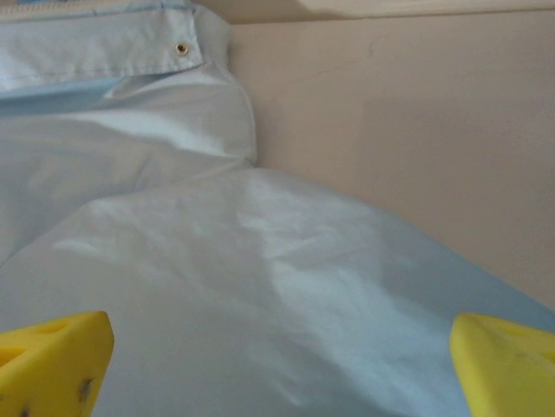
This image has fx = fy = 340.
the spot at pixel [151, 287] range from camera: 17.8 cm
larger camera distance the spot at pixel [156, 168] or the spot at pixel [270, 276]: the spot at pixel [156, 168]
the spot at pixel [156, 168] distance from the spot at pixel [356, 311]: 16.3 cm
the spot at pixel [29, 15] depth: 24.8 cm
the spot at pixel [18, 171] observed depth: 22.5 cm
